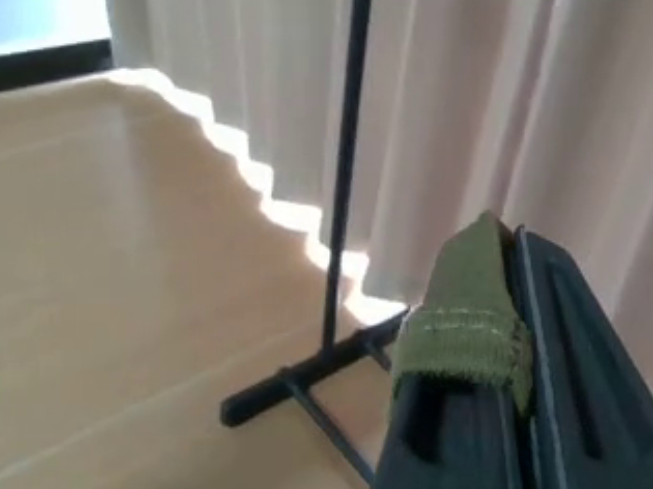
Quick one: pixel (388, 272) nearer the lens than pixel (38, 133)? Yep
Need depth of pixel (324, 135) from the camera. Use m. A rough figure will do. The depth is 1.24m.
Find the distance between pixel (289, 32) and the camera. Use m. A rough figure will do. Looks like 1.11m.
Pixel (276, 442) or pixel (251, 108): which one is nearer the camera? Closer: pixel (276, 442)
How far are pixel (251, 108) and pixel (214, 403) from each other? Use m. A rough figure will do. My estimate is 0.56m.
